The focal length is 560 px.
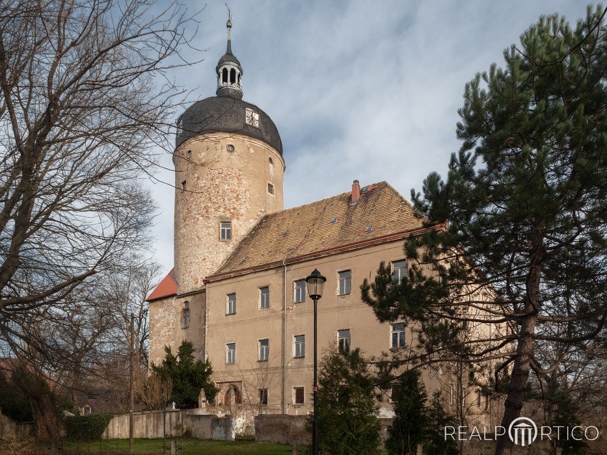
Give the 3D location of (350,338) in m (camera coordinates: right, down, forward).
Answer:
(2.11, 4.93, 25.00)

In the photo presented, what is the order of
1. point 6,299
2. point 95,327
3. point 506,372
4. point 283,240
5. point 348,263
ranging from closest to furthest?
point 6,299
point 95,327
point 506,372
point 348,263
point 283,240

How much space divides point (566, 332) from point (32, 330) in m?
10.0

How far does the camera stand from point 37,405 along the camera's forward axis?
20.5 metres

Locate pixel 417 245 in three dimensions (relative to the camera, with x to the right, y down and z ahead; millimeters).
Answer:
(2377, 373, 11738)

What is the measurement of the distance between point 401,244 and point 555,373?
32.5 ft

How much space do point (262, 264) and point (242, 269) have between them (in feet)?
4.29

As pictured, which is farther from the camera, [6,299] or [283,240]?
[283,240]

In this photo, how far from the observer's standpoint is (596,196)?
10.0 meters

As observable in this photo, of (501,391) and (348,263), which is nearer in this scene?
(501,391)

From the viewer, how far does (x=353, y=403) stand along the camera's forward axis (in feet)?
47.5

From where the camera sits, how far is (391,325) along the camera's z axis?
23463 millimetres

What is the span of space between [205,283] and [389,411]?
44.7 ft

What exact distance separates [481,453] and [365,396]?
12.3 feet

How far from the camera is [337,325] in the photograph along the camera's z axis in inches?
1009

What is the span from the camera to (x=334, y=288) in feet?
85.6

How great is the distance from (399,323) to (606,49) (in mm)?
14597

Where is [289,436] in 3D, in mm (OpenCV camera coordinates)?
(-506, 7382, 19845)

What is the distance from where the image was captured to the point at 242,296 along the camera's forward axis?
1166 inches

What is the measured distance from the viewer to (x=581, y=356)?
40.5 ft

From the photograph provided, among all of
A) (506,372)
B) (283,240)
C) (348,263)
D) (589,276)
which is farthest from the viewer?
(283,240)

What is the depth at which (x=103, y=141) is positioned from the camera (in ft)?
23.0

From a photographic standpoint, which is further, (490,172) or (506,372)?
(506,372)
